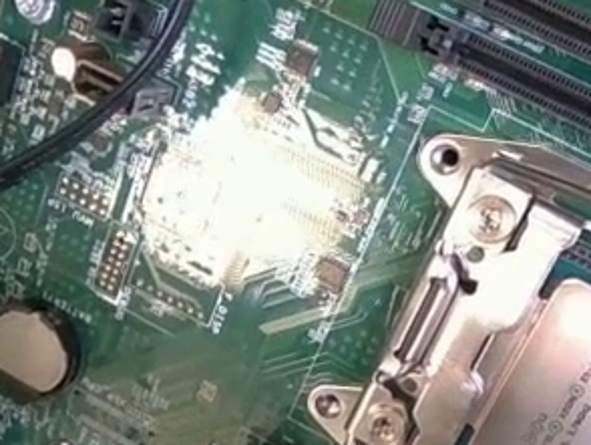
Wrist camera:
The motherboard at [226, 210] — depth? Round it.
Answer: It's about 16 centimeters away.
Could you estimate how far the spot at [354, 264] is from the camera? Round it.
Answer: The spot at [354, 264] sits about 16 centimeters away.
For this image, determine the depth of the spot at [264, 47]. Round it.
Answer: The spot at [264, 47] sits about 16 centimeters away.
Find the depth of the spot at [49, 375]. Round it.
Answer: Roughly 18 centimeters.
